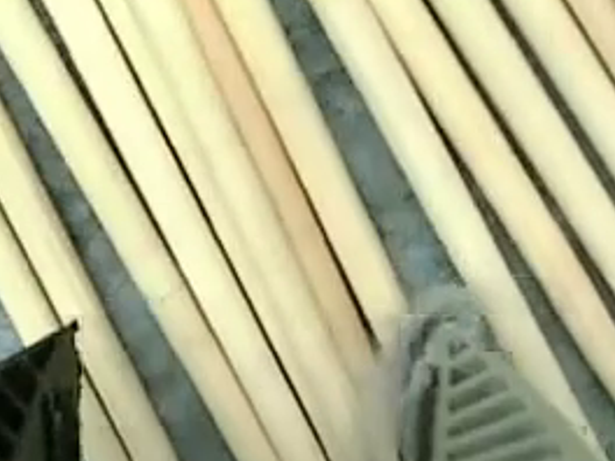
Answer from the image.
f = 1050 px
Operator: how far is the point at [467, 376] from the point at [562, 296] in real life
Robot: 2.7 cm
Operator: Can you tell how far the point at [373, 82] is from the camera?
Robot: 12.8 cm
Operator: From where this photo was taken, how far away is the point at [467, 376]?
Robot: 12.4 cm
Operator: distance camera the point at [499, 199]
Robot: 13.8 cm
Operator: Depth estimate for the point at [539, 1], please.
Robot: 12.8 cm
Operator: How far is the point at [119, 224] from me, looking through this camera?
Robot: 13.2 cm
